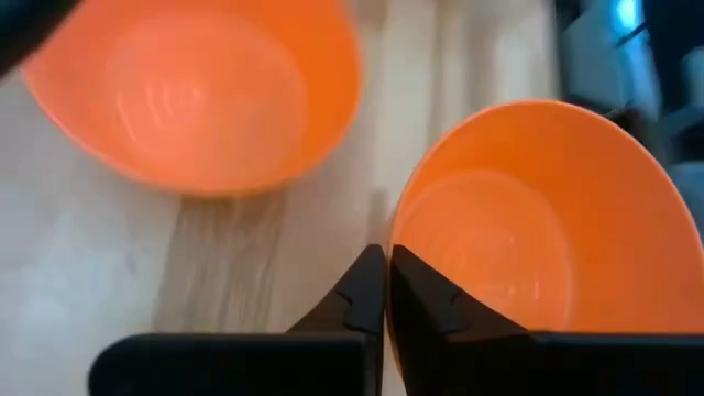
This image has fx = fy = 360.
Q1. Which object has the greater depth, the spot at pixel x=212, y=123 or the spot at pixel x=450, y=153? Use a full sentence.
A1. Checking the spot at pixel x=212, y=123 against the spot at pixel x=450, y=153, the farther from the camera turns out to be the spot at pixel x=212, y=123.

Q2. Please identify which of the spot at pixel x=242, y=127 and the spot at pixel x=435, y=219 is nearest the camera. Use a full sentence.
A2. Looking at the spot at pixel x=242, y=127 and the spot at pixel x=435, y=219, what sits nearer the lens is the spot at pixel x=435, y=219.

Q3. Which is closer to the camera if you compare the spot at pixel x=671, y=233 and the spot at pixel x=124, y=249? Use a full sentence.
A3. Of the spot at pixel x=671, y=233 and the spot at pixel x=124, y=249, the one in front from the camera's view is the spot at pixel x=671, y=233.

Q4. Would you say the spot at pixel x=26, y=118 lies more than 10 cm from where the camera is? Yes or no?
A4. yes

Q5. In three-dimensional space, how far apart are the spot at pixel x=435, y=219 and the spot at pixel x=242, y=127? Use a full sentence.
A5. Going straight from the spot at pixel x=435, y=219 to the spot at pixel x=242, y=127 covers 10.2 cm.

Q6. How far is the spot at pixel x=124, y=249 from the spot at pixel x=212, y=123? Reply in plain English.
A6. Straight-line distance, the spot at pixel x=124, y=249 to the spot at pixel x=212, y=123: 6.6 cm.

